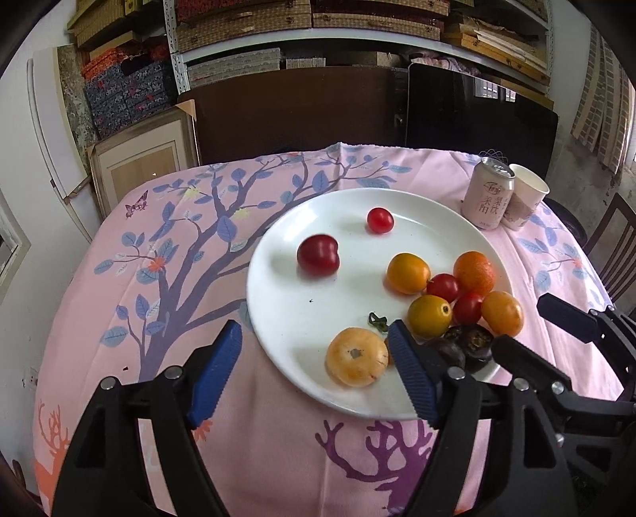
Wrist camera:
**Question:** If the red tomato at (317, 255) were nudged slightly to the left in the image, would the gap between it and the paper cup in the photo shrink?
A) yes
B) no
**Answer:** B)

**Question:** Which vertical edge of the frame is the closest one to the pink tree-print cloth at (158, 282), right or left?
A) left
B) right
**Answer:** A)

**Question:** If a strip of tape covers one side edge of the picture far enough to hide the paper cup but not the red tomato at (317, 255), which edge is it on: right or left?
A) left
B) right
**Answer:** B)

